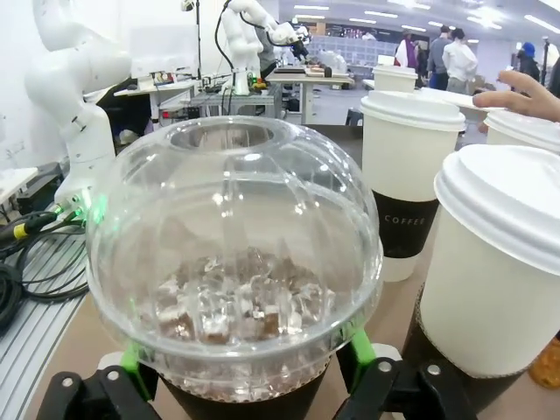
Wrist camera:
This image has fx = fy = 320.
### How far is the point at 510,381 from where the picture was taken (cm)? Use a full sentence.
From where the picture was taken, the point at 510,381 is about 10.8 centimeters away.

### How much is the distance from the point at 113,71 to the point at 318,315 (cm)? Use a full sentence.
The point at 318,315 lies at a distance from the point at 113,71 of about 67.5 centimeters.

### Tell me how far into the scene the point at 464,70 sits, measured from the camera. (Unit: cm) Use a full sentence.
From the lens, the point at 464,70 is about 362.2 centimeters away.

### What's the straight distance from the point at 432,31 over to the point at 464,70 (cm)? Reply in plain English.
Straight-line distance, the point at 432,31 to the point at 464,70: 167.6 centimeters.

